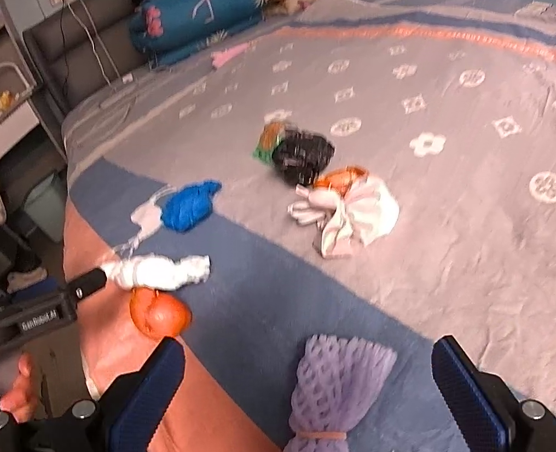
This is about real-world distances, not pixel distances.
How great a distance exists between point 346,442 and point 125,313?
254 millimetres

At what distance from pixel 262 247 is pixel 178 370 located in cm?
23.7

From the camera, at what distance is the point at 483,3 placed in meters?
0.953

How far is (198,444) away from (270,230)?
0.734 feet

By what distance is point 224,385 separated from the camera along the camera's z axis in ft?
0.782

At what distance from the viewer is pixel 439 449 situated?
15.6 cm

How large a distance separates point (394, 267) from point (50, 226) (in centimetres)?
174.3

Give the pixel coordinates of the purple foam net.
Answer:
(324, 428)

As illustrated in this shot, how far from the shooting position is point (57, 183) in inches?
57.47

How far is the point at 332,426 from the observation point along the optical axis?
0.172 meters

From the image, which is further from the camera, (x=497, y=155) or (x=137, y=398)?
(x=497, y=155)

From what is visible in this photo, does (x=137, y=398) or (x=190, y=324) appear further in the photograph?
(x=190, y=324)

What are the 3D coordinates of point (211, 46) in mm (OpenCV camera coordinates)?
(-326, -840, 1402)

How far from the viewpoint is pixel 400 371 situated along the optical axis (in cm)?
20.6

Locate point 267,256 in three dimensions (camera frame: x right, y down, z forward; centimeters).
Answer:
(-1.0, 3.0, 32.9)

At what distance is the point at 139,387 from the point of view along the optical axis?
8.2 centimetres

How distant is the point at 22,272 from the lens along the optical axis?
4.125ft

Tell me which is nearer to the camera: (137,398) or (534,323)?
(137,398)
